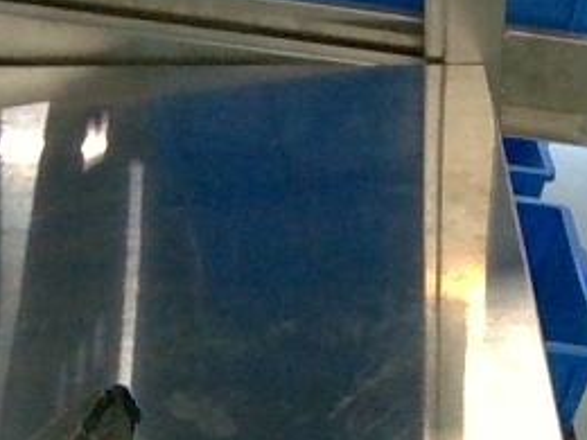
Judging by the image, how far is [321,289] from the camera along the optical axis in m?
0.48

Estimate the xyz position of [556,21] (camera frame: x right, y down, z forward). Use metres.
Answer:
(0.238, -0.181, 0.798)

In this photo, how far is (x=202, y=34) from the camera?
791mm

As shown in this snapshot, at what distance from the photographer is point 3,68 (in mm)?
788

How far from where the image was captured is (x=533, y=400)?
15.68 inches

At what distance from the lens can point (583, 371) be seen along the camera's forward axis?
1.05 m

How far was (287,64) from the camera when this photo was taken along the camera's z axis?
774 mm

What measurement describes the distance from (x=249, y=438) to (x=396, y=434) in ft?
0.20

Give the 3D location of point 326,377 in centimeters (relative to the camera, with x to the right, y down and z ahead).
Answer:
(1.5, 7.3, 42.1)

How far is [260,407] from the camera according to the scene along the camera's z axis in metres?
0.41

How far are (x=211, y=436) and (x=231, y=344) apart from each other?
63 millimetres

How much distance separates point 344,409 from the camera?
1.319 feet

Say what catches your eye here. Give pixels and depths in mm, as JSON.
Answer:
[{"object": "steel table", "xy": [238, 330], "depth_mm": 457}]
